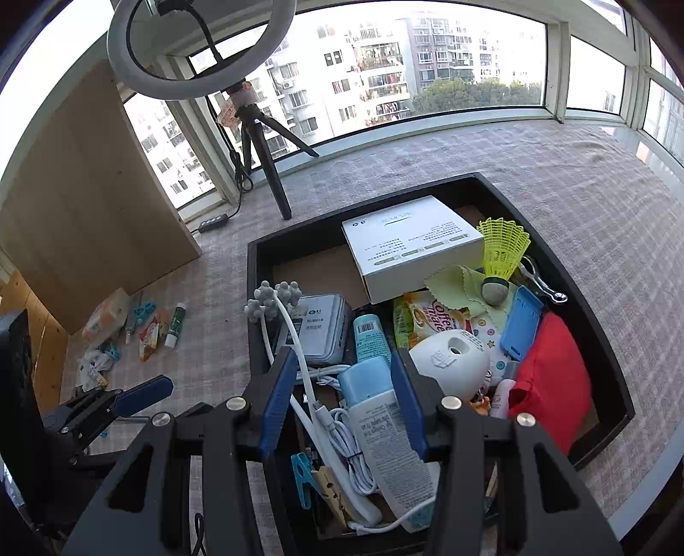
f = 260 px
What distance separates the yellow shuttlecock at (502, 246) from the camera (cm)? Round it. around 22 centimetres
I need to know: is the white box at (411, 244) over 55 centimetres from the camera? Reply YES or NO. NO
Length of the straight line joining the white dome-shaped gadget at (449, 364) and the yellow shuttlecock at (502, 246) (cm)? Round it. around 14 centimetres
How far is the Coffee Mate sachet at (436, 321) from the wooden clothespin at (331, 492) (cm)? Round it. around 17 centimetres
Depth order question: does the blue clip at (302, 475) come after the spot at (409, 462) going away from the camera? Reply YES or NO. YES
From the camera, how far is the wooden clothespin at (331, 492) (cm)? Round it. around 16 centimetres
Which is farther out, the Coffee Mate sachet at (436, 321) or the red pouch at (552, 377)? the Coffee Mate sachet
